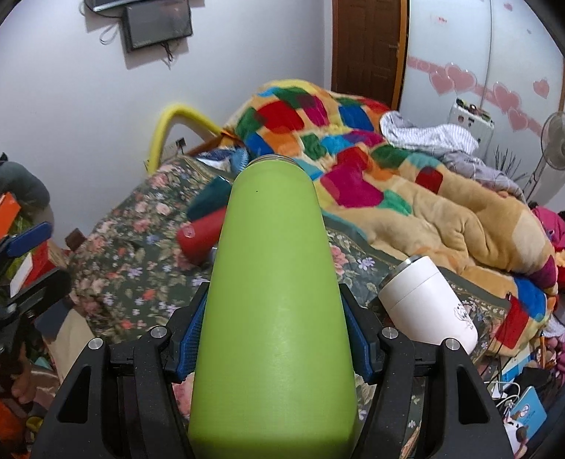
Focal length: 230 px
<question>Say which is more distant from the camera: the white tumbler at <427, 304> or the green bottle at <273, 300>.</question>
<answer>white tumbler</answer>
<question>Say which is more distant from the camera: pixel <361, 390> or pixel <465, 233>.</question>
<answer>pixel <465, 233></answer>
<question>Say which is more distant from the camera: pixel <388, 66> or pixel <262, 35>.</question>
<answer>pixel <388, 66></answer>
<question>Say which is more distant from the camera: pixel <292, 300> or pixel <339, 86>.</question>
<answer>pixel <339, 86></answer>
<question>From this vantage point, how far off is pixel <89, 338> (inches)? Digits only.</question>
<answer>17.0</answer>
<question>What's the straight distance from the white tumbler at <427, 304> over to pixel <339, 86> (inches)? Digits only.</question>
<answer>114.0</answer>
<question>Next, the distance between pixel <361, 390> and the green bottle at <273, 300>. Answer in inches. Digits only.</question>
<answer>9.4</answer>
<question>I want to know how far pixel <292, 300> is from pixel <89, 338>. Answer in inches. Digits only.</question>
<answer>29.0</answer>
